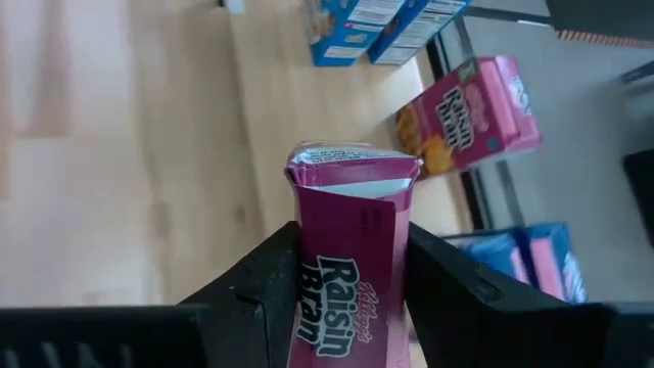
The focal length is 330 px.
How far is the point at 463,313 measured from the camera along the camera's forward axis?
0.211 feet

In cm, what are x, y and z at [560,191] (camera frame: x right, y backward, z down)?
(127.7, -178.0, 5.7)

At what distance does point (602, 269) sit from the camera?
1.781 meters

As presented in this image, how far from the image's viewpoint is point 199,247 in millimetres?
296

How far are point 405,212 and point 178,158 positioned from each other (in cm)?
26.9

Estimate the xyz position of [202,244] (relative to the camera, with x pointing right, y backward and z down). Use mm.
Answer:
(-109, -297, 57)

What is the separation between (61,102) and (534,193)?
1940 mm

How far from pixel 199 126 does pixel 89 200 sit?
0.112m

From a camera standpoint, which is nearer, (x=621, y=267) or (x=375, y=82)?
(x=375, y=82)

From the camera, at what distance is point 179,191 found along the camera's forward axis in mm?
299

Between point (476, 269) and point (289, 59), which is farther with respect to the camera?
point (289, 59)

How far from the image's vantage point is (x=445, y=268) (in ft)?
0.236

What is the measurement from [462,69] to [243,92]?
0.182m

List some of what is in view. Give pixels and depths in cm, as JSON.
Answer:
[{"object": "pink Raisin Bran cereal box", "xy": [352, 245], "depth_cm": 8.6}]

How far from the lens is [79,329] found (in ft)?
0.110

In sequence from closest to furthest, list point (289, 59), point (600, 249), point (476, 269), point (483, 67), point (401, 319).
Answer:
point (476, 269) → point (401, 319) → point (483, 67) → point (289, 59) → point (600, 249)

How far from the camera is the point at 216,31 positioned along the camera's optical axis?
0.346m

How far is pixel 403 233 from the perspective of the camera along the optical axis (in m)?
0.088
